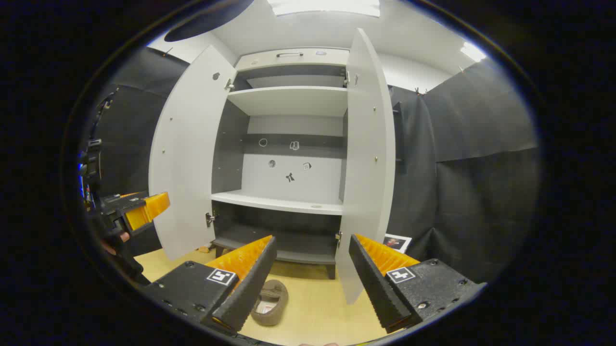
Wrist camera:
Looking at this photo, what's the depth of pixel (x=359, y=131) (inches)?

It's 12.2 in away.

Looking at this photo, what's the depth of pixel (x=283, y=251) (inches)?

It's 18.5 in away.

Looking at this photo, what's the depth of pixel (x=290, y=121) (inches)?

It's 28.8 in away.

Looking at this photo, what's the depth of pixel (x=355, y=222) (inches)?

It's 11.0 in away.

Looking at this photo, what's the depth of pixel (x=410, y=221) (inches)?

It's 34.8 in away.

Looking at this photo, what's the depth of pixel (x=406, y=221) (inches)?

It's 35.0 in away.

